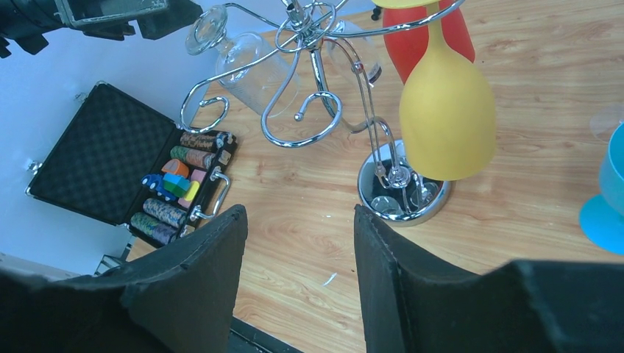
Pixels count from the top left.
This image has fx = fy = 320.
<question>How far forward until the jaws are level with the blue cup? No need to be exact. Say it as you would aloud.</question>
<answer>One hundred eleven millimetres</answer>
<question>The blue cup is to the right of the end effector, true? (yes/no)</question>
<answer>Yes</answer>
